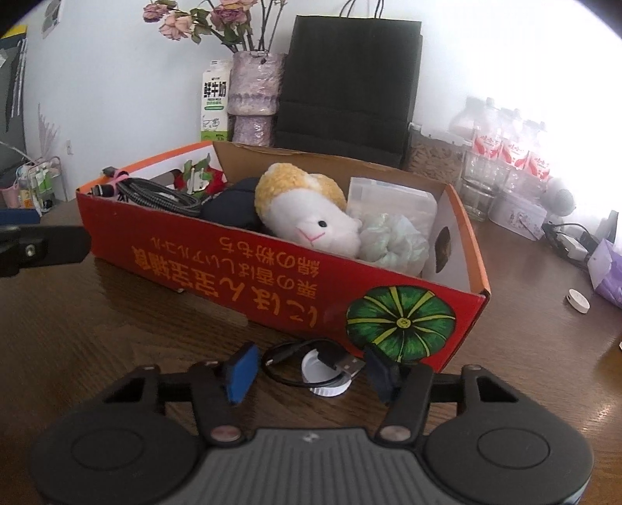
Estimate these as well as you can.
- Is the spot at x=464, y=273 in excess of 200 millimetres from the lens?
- no
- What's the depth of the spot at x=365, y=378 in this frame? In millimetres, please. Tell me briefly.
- The spot at x=365, y=378 has a depth from the camera of 168 millimetres.
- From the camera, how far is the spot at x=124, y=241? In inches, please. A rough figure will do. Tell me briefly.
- From where the picture was taken, the spot at x=124, y=241 is about 8 inches away.
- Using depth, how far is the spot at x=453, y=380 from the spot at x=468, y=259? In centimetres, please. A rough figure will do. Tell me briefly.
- Measured point to point, the spot at x=453, y=380 and the spot at x=468, y=259 are 11 centimetres apart.
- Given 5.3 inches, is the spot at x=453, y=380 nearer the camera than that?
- yes
